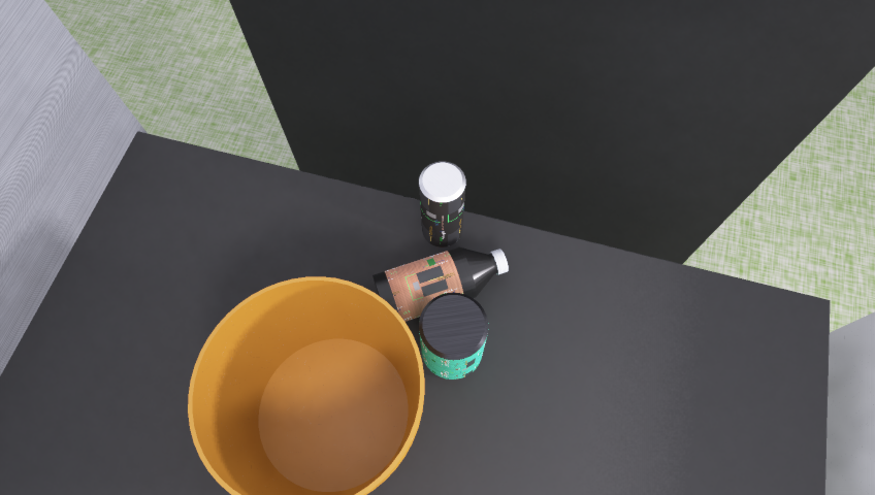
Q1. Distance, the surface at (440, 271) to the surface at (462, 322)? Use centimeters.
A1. ~9.0 cm

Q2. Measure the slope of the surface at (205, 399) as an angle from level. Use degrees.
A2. ~86 degrees

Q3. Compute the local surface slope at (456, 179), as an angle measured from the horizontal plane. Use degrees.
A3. ~2 degrees

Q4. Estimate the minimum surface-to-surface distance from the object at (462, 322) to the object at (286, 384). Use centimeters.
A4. ~1.4 cm

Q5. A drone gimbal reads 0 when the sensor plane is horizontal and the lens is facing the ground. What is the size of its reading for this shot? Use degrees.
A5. ~23 degrees

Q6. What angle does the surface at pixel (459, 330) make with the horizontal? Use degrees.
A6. ~0 degrees

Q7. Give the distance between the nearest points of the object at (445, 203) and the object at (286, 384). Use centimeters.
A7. ~13.3 cm

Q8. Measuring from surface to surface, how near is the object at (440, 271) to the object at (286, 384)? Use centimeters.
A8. ~1.8 cm

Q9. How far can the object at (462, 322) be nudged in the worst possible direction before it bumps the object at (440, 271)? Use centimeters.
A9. ~0.7 cm

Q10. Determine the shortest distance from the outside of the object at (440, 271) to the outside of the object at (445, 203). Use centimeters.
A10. ~1.9 cm

